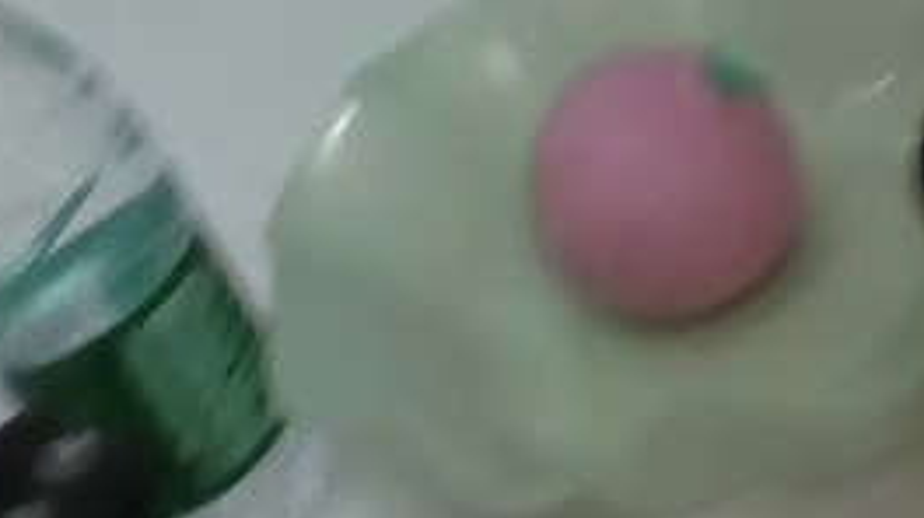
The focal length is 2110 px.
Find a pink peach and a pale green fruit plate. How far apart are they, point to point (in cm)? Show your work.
Pink peach: at (663, 183), depth ≈ 47.4 cm
Pale green fruit plate: at (432, 295), depth ≈ 52.4 cm
Difference in the image plane ≈ 5.8 cm
Depth difference = 52.4 − 47.4 = 5.0 cm
Total distance = √(difference in the image plane² + depth difference²) = √(5.8² + 5.0²) = 7.7 cm
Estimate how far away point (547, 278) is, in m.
0.53
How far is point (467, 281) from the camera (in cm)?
53.1
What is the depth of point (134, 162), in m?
0.47
